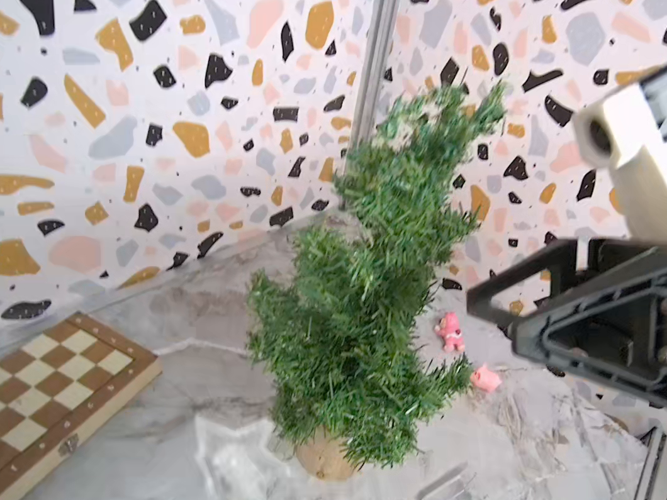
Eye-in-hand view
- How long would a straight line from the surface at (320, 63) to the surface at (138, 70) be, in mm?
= 274
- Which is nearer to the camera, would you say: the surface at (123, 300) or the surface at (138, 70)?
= surface at (138, 70)
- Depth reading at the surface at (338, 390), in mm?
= 338
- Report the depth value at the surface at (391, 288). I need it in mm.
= 327
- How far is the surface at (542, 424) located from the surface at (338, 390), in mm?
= 433
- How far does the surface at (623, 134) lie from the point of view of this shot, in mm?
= 174
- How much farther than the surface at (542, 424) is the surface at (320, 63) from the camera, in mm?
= 135
